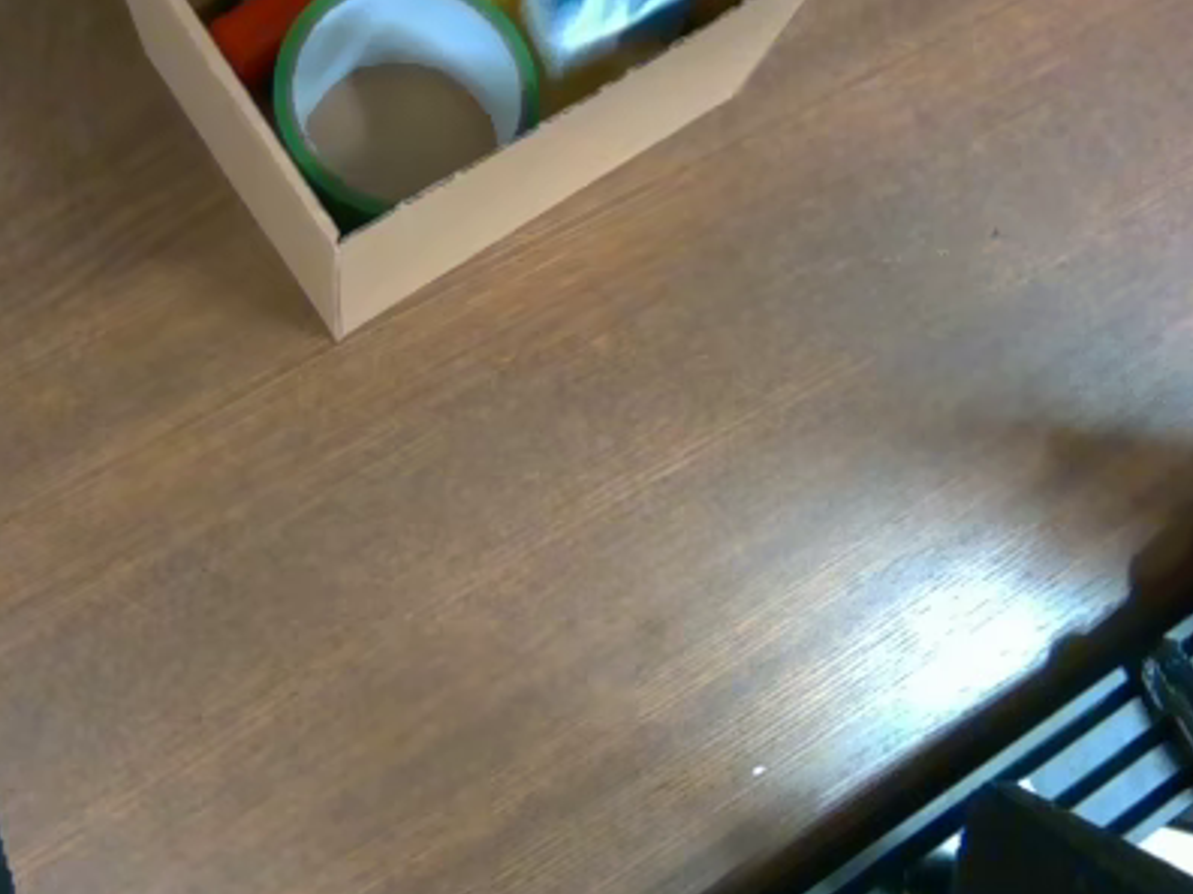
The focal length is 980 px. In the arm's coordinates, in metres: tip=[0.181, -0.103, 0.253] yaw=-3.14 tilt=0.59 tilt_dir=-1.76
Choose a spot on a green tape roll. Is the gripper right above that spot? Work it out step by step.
Green tape roll: pixel (402, 19)
Where the gripper would land: (398, 668)
Error right in the image: about -0.006 m
Error up in the image: about 0.229 m
Image right, in the arm's axes = (cos(yaw), sin(yaw)) = (cos(-3.14), sin(-3.14)) = (-1.000, -0.002)
Image up, in the arm's axes = (-sin(yaw), cos(yaw)) = (0.002, -1.000)
Move = error right * image right + error up * image up = -0.006 * (-1.000, -0.002) + 0.229 * (0.002, -1.000) = (0.006, -0.229) m
Target = tip + move = (0.181, -0.103) + (0.006, -0.229) = (0.187, -0.332) m
Length of the move = sqrt(0.006^2 + (-0.229)^2) = 0.229 m
Lined up (within 0.02 m)? 0.229 >= 0.02, so no
